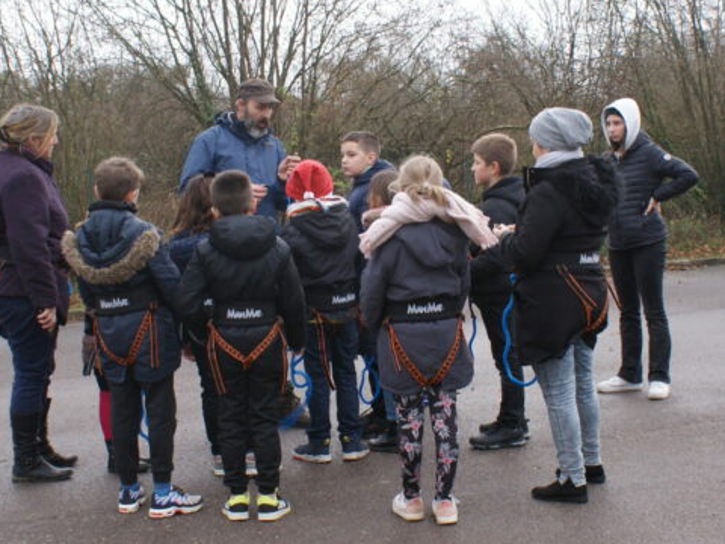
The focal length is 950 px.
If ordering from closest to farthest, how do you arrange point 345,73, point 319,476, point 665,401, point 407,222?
point 407,222, point 319,476, point 665,401, point 345,73

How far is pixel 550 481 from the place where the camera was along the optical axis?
4.78m

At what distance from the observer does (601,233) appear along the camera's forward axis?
4568 millimetres

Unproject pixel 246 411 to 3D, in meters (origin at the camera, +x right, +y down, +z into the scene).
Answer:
(-0.54, 0.66, 4.51)

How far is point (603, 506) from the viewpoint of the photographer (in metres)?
4.43

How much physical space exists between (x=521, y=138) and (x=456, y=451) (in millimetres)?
12248

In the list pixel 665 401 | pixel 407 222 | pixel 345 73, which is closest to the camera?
pixel 407 222

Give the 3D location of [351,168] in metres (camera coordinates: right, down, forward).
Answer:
(-0.07, -0.62, 5.65)

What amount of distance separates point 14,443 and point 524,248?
113 inches

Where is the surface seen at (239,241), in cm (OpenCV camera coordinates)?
(-56, -14, 434)

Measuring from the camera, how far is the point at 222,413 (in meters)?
4.51

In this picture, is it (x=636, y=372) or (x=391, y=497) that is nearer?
(x=391, y=497)

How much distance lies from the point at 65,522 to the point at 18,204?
5.07 feet

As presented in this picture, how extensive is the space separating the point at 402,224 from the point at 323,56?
11.9 meters

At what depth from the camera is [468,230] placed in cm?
433

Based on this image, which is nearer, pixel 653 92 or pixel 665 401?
pixel 665 401

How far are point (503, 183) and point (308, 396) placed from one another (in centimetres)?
163

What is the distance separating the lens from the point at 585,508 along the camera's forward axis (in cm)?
442

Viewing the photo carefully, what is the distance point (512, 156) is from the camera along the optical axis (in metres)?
4.86

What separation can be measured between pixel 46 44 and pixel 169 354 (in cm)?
1093

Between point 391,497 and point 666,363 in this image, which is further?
point 666,363

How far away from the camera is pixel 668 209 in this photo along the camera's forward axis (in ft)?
55.9

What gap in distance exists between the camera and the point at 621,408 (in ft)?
20.0
